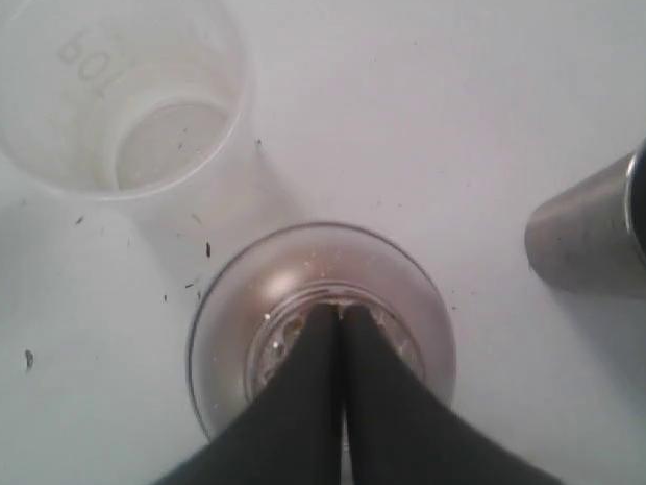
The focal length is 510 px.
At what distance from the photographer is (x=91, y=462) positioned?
0.270 m

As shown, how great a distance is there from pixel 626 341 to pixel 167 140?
0.921ft

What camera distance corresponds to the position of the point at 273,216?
28.4 cm

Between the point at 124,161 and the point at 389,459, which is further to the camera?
the point at 124,161

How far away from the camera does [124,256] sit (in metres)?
0.277

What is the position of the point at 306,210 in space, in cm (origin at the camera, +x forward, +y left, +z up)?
(28.5, 0.9, 1.8)

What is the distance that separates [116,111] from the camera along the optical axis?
275 millimetres

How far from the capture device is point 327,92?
29.1cm

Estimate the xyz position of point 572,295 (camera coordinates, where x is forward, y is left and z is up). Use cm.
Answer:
(29.4, -14.2, -3.0)

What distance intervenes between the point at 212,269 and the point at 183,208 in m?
0.037

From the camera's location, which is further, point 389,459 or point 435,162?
point 435,162

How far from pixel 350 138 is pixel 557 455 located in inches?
8.23

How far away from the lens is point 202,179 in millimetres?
281

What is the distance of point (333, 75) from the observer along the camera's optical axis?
292 mm

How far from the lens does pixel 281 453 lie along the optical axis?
0.065 meters

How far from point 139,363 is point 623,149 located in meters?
0.301

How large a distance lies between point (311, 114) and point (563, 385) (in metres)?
0.208

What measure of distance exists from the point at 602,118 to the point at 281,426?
0.306 m

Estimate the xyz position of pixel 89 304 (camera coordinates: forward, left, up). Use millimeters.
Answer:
(274, 124, -32)

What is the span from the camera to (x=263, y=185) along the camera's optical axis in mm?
285
